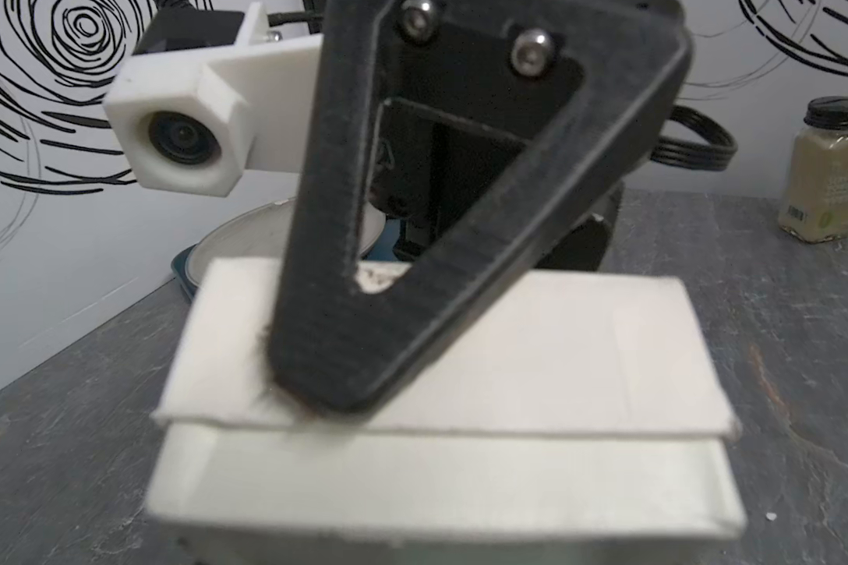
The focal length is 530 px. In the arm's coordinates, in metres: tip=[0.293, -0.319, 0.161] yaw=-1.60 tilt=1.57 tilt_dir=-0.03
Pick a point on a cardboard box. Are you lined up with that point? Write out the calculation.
Cardboard box: at (446, 489)
Where the gripper would land if lowered vertically: (438, 543)
Offset right in the image ≈ 0.006 m
Offset up in the image ≈ -0.018 m (as if seen from straight overhead; perspective puts the point's pixel above the landing spot)
Image right, in the arm's axes = (cos(yaw), sin(yaw)) = (cos(-1.60), sin(-1.60)) = (-0.029, -1.000)
Image up, in the arm's axes = (-sin(yaw), cos(yaw)) = (1.000, -0.029)
Move = offset right × image right + offset up × image up = 0.006 × (-0.029, -1.000) + (-0.018) × (1.000, -0.029) = (-0.018, -0.005) m
Target = tip + move = (0.293, -0.319) + (-0.018, -0.005) = (0.275, -0.324) m
Length of the move = √((-0.018)² + (-0.005)²) = 0.019 m
Lined up (within 0.02 m)? 0.019 < 0.02, so yes
